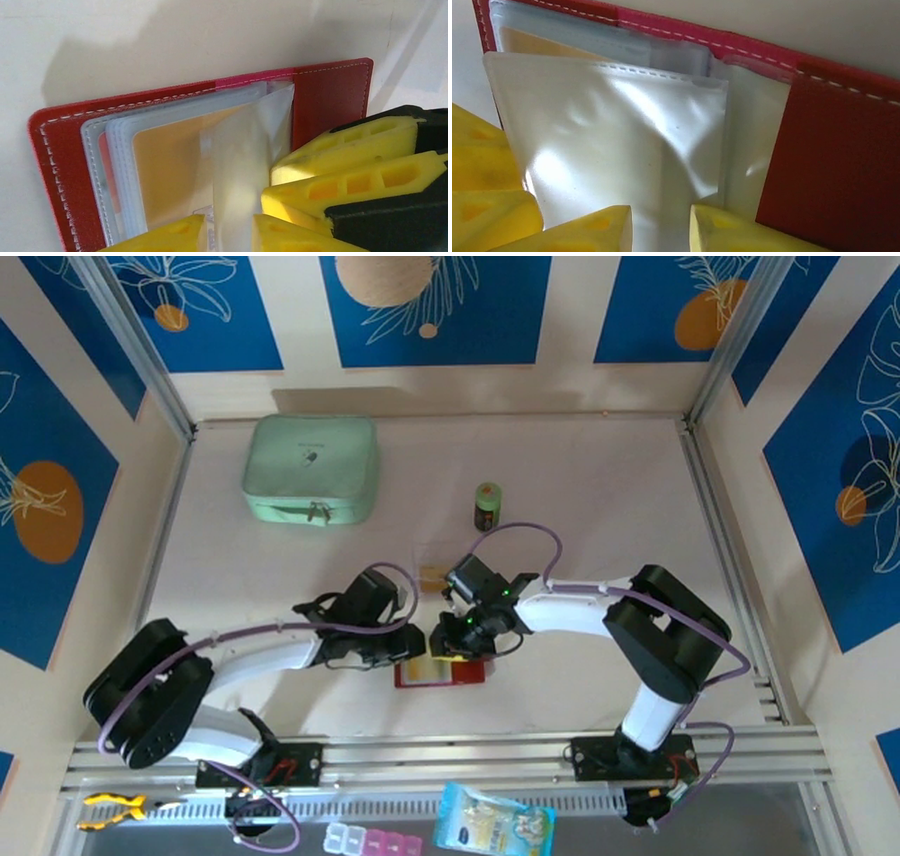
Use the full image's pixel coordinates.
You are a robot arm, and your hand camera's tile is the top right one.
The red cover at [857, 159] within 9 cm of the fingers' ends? yes
